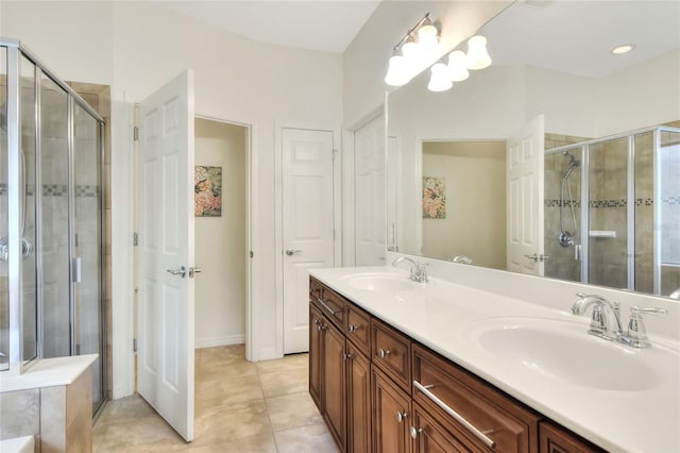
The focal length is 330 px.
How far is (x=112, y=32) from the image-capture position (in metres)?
2.30

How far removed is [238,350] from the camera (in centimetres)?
318

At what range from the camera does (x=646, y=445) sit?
1.50 feet

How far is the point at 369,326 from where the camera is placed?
1272 millimetres

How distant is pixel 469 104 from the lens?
1581 mm

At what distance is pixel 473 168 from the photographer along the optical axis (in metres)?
1.57

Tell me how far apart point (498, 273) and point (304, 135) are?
7.20 ft

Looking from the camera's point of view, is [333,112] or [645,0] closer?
[645,0]

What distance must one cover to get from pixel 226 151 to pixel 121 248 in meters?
1.40

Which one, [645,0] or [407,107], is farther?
[407,107]

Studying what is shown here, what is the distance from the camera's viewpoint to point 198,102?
102 inches

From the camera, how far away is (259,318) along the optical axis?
2910 millimetres

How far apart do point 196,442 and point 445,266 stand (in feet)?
5.55

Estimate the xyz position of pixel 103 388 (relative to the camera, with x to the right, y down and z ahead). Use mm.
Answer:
(-1626, 1114, 2250)

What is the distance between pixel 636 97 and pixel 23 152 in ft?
7.36

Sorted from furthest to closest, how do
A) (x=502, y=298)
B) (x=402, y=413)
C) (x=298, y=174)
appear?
(x=298, y=174)
(x=502, y=298)
(x=402, y=413)

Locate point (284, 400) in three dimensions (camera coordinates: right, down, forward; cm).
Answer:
(-39, 120, 227)

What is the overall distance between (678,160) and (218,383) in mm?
2814

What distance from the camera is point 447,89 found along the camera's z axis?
1711 millimetres

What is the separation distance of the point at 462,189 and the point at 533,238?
480 millimetres

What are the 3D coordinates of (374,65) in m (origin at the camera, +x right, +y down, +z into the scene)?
(0.26, -1.23, 2.51)

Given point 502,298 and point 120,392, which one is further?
point 120,392

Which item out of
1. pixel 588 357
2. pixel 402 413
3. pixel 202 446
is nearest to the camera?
pixel 588 357
